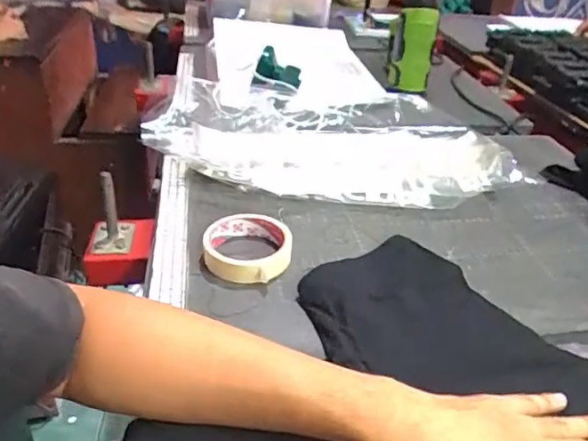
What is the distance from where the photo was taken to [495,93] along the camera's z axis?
1.172m

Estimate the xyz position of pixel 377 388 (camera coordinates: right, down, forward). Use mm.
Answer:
(58, 115, 349)

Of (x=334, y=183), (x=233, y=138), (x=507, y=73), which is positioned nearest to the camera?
(x=334, y=183)

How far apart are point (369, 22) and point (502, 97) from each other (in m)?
0.606

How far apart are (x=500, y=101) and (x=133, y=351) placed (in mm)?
1046

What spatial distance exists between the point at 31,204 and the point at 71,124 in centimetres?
99.0

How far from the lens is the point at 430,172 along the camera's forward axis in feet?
2.269

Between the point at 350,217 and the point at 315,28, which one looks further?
the point at 315,28

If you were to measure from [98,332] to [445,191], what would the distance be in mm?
466

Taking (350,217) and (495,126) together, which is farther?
(495,126)

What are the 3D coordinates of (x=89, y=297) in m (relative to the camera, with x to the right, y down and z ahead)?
(-0.153, 0.058, 0.399)

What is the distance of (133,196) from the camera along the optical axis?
170.8 cm

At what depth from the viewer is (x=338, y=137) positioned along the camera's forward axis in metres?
0.720

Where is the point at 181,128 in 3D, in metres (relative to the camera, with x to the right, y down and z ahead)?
(-0.155, -0.128, 0.726)

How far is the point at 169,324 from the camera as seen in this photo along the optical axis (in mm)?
386

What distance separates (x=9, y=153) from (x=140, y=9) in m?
1.039

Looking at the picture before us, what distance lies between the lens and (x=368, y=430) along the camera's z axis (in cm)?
32.3

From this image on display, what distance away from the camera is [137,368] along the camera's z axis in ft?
1.206

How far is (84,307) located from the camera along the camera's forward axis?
389 millimetres

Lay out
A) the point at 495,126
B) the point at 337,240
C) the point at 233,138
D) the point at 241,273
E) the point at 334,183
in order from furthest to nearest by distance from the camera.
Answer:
1. the point at 495,126
2. the point at 233,138
3. the point at 334,183
4. the point at 337,240
5. the point at 241,273

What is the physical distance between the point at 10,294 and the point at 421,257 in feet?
1.254

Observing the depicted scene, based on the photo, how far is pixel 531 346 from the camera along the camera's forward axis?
0.461 metres

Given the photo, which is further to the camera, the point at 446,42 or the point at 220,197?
the point at 446,42
